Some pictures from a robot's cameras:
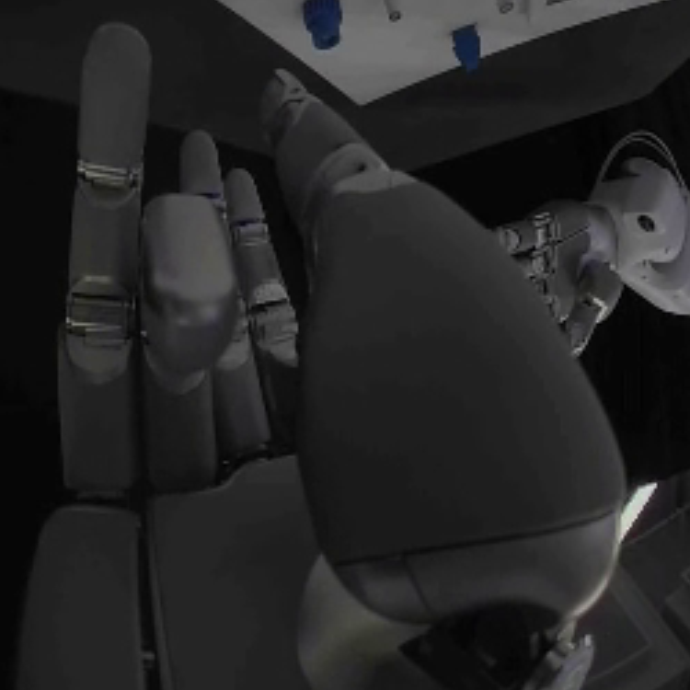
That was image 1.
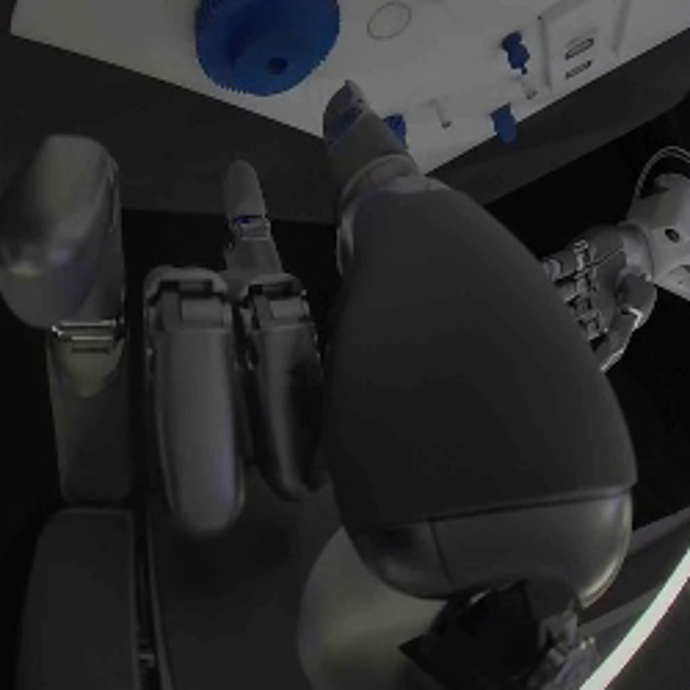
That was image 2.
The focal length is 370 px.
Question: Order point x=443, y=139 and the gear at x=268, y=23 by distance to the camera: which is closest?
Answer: gear at x=268, y=23

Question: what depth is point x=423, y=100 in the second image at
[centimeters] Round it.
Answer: 23

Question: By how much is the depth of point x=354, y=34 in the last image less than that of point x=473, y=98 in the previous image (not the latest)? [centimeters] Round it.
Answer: 21

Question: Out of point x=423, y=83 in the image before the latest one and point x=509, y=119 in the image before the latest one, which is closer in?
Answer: point x=423, y=83 in the image before the latest one

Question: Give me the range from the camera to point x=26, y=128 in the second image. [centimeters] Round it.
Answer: 13

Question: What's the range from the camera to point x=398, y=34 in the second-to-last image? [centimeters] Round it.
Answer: 21

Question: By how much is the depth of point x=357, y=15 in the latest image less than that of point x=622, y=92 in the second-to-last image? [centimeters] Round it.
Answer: 29

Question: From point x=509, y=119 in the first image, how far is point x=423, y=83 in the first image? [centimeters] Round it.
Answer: 24

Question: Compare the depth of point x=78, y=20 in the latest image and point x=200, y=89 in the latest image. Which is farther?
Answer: point x=200, y=89 in the latest image

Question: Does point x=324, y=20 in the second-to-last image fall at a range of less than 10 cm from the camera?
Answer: no

